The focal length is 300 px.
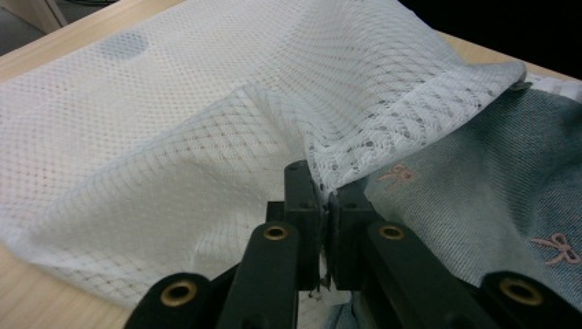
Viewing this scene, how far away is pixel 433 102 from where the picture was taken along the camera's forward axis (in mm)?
114

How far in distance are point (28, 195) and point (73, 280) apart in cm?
7.8

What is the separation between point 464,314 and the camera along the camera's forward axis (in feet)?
0.15

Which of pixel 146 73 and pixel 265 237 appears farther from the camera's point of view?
pixel 146 73

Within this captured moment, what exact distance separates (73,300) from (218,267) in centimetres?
9.0

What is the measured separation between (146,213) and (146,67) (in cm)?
18.2

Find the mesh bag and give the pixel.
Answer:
(207, 124)

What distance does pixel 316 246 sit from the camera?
7.8cm

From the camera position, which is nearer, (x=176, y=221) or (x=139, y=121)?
(x=176, y=221)

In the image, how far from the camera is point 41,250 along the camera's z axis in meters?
0.18

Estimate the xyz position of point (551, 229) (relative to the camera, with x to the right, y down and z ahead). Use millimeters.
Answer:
(180, 45, 204)

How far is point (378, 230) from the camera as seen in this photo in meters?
0.07

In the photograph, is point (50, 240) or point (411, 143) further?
point (50, 240)

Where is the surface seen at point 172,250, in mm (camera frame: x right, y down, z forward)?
(-70, 50, 175)

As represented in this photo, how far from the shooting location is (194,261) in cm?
17.3

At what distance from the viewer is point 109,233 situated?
0.17m

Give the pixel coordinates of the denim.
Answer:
(482, 180)

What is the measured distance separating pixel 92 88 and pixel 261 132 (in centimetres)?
21.0

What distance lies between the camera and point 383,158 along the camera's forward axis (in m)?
0.10
